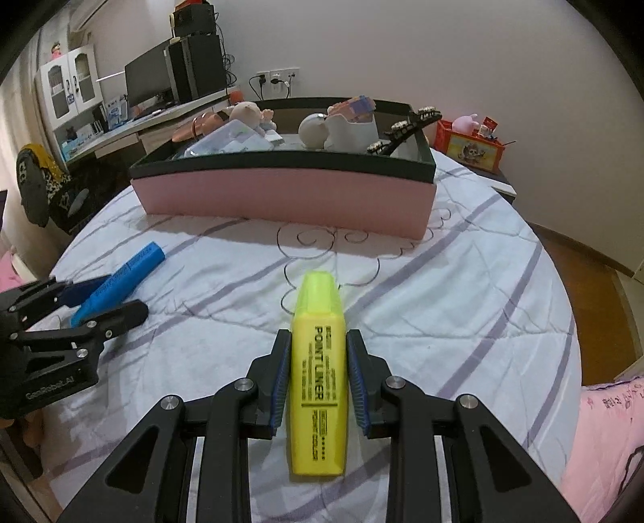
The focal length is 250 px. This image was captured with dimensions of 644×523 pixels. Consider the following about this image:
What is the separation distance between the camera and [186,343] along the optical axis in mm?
125

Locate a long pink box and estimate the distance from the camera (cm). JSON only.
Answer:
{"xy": [281, 197], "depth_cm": 17.3}

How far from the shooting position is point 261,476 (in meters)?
0.079

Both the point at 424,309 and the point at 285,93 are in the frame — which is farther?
the point at 285,93

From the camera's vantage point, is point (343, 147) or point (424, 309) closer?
point (424, 309)

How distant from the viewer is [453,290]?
0.136 metres

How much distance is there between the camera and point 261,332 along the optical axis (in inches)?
5.10

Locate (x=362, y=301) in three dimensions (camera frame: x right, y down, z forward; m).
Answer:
(0.025, 0.014, 0.137)

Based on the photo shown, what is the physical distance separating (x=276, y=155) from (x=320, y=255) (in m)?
0.073

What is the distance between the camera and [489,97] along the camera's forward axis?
0.774 meters

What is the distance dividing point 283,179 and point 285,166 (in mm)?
11

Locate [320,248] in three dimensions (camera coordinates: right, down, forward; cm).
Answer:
(0.3, -1.9, 16.7)

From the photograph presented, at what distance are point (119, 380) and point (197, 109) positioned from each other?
1.207 metres

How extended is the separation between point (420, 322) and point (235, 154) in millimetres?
162

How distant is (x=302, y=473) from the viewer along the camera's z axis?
7.7 centimetres

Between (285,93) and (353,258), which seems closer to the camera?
(353,258)

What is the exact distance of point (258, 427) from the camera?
6.3 centimetres

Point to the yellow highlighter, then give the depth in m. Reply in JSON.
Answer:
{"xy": [317, 381], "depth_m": 0.095}

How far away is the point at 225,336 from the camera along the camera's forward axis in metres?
0.128
